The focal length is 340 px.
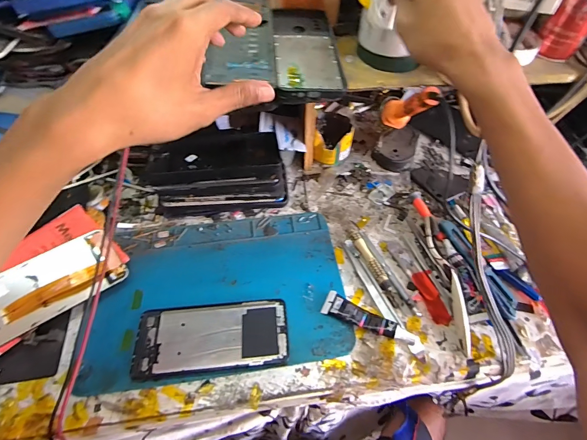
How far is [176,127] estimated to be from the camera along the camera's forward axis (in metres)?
0.228

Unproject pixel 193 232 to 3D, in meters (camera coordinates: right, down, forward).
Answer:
(-0.134, 0.017, 0.467)

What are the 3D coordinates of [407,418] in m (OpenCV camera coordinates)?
(0.228, 0.397, 0.674)

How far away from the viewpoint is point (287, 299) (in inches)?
15.96

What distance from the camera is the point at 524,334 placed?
0.382 meters

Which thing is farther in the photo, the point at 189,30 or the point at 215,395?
the point at 215,395

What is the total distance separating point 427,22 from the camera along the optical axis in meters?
0.271

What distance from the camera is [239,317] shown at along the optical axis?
38.9cm

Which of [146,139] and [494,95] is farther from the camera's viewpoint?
[494,95]

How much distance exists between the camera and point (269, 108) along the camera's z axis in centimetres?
39.4

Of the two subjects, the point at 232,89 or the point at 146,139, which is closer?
the point at 146,139

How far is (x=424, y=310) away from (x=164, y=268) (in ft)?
1.058

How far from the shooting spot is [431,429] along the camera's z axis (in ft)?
2.182

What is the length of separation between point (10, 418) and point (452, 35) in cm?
52.4

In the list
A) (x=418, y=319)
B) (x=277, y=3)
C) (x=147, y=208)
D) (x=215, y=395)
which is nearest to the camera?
(x=215, y=395)

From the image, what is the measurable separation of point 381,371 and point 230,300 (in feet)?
0.613

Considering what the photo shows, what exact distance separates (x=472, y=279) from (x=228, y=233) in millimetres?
314

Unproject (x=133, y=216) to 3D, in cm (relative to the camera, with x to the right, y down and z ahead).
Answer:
(-22.0, -0.4, 48.1)

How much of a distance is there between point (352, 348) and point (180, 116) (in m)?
0.292

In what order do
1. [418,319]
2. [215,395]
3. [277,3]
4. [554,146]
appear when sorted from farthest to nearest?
1. [277,3]
2. [418,319]
3. [215,395]
4. [554,146]

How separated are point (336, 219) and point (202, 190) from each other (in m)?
0.186

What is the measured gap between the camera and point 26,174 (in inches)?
7.74

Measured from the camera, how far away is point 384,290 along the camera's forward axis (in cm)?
41.1
